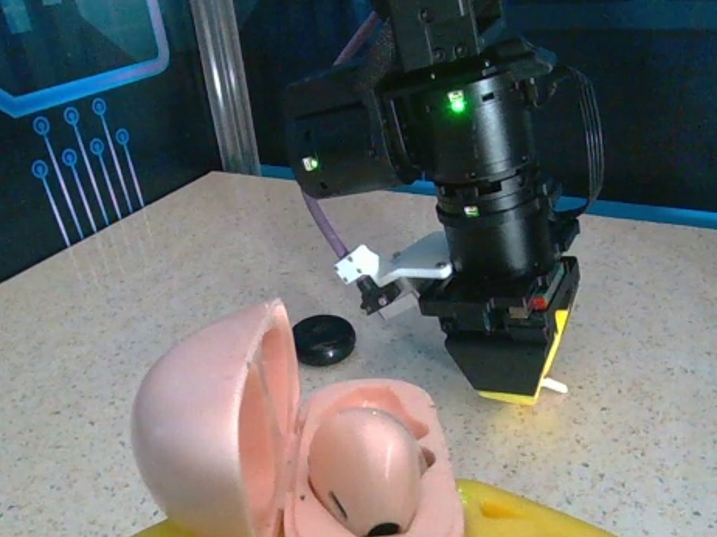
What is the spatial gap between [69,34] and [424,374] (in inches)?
19.98

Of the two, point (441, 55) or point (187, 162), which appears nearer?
point (441, 55)

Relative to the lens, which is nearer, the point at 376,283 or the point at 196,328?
the point at 376,283

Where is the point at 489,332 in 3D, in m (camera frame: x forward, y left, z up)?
(0.325, -0.071, -0.035)

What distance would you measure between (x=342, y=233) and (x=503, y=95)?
350mm

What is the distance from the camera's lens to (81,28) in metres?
0.636

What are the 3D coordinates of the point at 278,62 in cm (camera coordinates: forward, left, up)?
(77.9, 10.1, 26.1)

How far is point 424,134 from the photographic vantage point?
309mm

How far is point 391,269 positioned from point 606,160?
0.382 m

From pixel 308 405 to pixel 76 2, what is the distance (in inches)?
26.62

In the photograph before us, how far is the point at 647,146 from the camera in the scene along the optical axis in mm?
613

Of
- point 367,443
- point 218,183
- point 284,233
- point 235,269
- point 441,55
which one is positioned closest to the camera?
point 367,443

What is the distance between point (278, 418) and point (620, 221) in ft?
1.897

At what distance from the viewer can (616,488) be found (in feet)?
1.026

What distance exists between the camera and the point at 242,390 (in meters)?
0.064

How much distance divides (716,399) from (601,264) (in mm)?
179

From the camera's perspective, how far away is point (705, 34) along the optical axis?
0.548 meters

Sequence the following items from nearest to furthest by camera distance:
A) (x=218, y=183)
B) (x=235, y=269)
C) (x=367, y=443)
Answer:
(x=367, y=443) → (x=235, y=269) → (x=218, y=183)

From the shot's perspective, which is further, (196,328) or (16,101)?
(16,101)

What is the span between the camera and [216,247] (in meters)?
0.620

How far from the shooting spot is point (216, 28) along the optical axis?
30.30 inches

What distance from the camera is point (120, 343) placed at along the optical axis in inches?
18.82

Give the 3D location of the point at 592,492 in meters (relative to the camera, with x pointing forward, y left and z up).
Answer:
(0.311, -0.123, -0.118)
